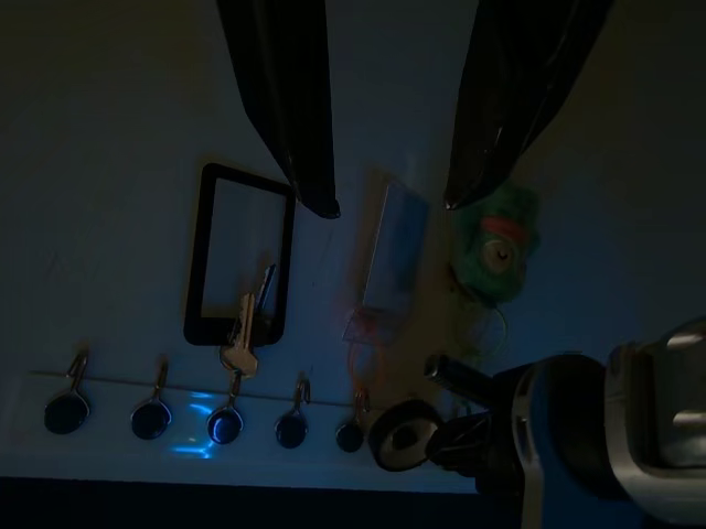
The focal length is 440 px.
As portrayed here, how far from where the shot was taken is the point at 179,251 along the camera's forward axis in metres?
0.27

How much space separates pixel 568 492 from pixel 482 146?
0.507 feet

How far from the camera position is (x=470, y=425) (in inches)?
9.34

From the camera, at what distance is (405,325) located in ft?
1.11

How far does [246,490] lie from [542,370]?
202 mm

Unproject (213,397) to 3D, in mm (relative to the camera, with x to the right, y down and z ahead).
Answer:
(-86, 79, 278)

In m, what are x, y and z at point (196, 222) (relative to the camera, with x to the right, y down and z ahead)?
(-0.095, -0.030, 0.276)

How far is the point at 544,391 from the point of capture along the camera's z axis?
18.8 centimetres

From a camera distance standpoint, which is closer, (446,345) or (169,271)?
(169,271)

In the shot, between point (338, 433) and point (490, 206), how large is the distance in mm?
207

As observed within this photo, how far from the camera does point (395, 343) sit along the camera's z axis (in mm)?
334

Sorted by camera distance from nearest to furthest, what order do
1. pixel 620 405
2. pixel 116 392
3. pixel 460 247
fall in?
1. pixel 620 405
2. pixel 116 392
3. pixel 460 247

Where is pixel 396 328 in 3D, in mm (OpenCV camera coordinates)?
(34, 43, 335)

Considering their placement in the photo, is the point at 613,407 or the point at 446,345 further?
the point at 446,345

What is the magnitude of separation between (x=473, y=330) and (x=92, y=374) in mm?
270

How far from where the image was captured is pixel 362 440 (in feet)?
1.04

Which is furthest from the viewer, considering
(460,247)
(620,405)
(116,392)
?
(460,247)

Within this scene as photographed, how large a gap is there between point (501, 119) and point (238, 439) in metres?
0.27

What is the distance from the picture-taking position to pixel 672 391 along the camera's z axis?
0.15 meters

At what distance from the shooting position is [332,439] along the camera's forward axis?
312 mm

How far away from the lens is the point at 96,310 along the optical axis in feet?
0.84

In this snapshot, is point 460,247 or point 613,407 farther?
point 460,247

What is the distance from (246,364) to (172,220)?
0.10 metres
